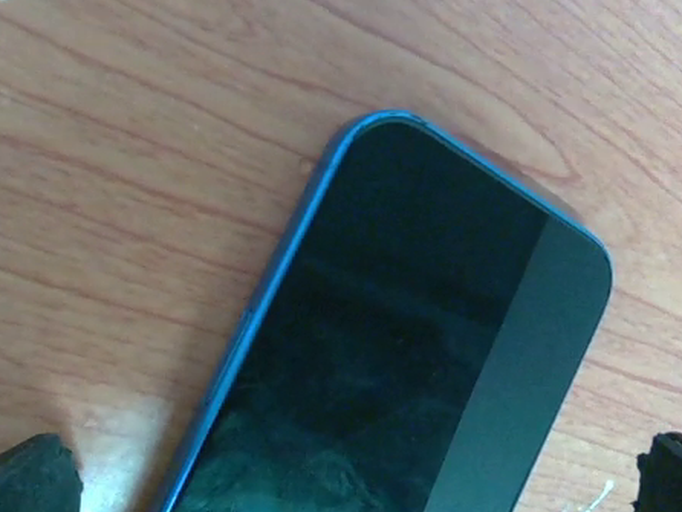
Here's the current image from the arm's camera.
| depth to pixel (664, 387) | 14.9 cm. |
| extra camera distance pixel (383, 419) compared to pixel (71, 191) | 2.2 cm. |
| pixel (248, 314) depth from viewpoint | 10.4 cm. |
